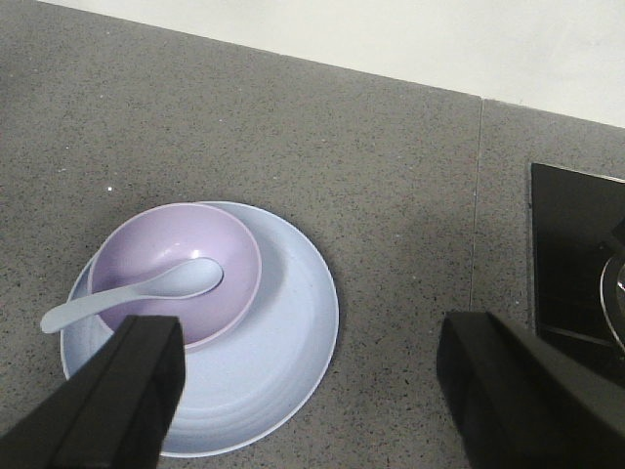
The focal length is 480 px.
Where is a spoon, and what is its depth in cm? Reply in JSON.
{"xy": [138, 294], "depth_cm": 37.9}
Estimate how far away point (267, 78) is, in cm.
61.8
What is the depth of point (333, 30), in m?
0.606
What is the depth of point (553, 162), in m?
0.570
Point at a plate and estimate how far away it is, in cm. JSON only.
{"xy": [284, 371], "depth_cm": 39.2}
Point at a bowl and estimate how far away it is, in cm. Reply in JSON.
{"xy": [167, 239], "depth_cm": 43.2}
